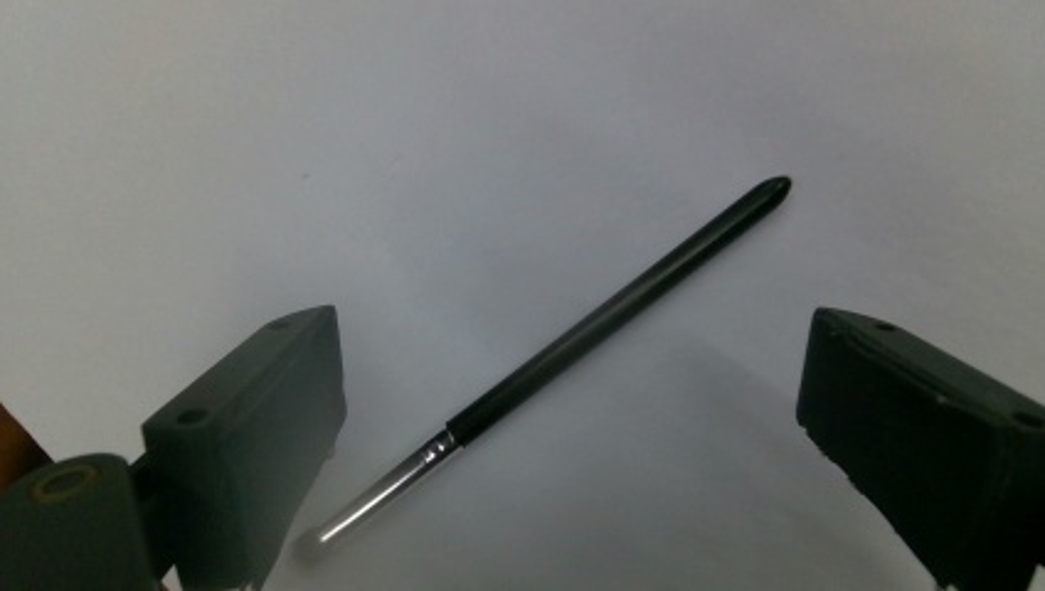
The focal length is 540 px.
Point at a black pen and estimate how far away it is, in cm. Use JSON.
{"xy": [617, 306], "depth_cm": 13.2}
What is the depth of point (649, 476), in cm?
13.0
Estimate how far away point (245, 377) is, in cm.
7.0
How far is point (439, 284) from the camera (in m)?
0.143
